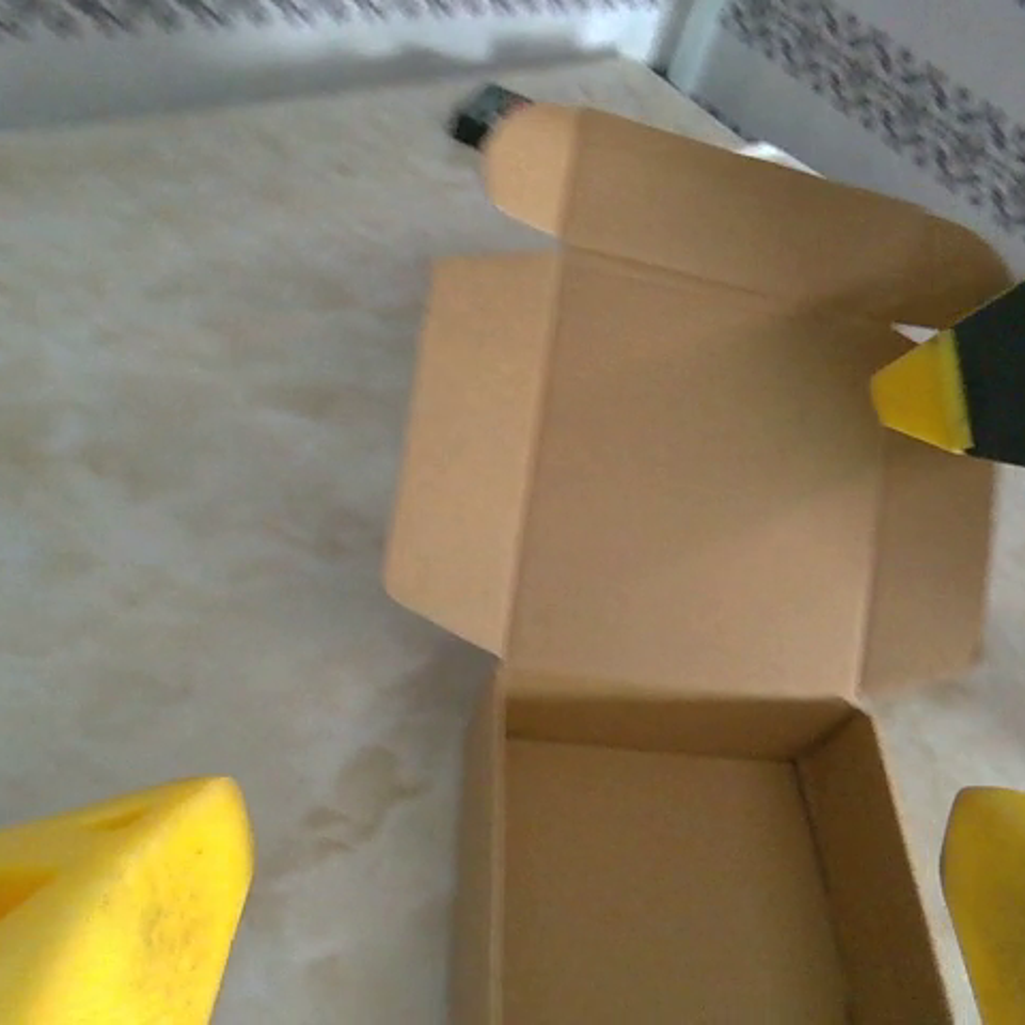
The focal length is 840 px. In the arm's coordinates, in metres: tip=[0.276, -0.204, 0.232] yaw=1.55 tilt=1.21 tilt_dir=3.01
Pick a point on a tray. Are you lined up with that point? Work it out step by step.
Tray: pixel (656, 853)
Going straight down, the gripper lands: below the picture
Gap right in the picture ~ 0.089 m
Gap up in the picture ~ 0.082 m
Picture right, in the arm's axes = (cos(yaw), sin(yaw)) = (cos(1.55), sin(1.55)) = (0.021, 1.000)
Picture up, in the arm's axes = (-sin(yaw), cos(yaw)) = (-1.000, 0.021)
Move = gap right * picture right + gap up * picture up = 0.089 * (0.021, 1.000) + 0.082 * (-1.000, 0.021) = (-0.080, 0.091) m
Target = tip + move = (0.276, -0.204) + (-0.080, 0.091) = (0.196, -0.113) m
Length of the move = sqrt((-0.080)**2 + 0.091**2) = 0.121 m
Lined up (within 0.02 m)? 0.121 >= 0.02, so no
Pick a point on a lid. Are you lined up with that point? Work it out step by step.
Lid: pixel (701, 500)
Going straight down, the gripper lands: below the picture
Gap right in the picture ~ 0.078 m
Gap up in the picture ~ 0.182 m
Picture right, in the arm's axes = (cos(yaw), sin(yaw)) = (cos(1.55), sin(1.55)) = (0.021, 1.000)
Picture up, in the arm's axes = (-sin(yaw), cos(yaw)) = (-1.000, 0.021)
Move = gap right * picture right + gap up * picture up = 0.078 * (0.021, 1.000) + 0.182 * (-1.000, 0.021) = (-0.180, 0.082) m
Target = tip + move = (0.276, -0.204) + (-0.180, 0.082) = (0.096, -0.122) m
Length of the move = sqrt((-0.180)**2 + 0.082**2) = 0.198 m
Lined up (within 0.02 m)? 0.198 >= 0.02, so no
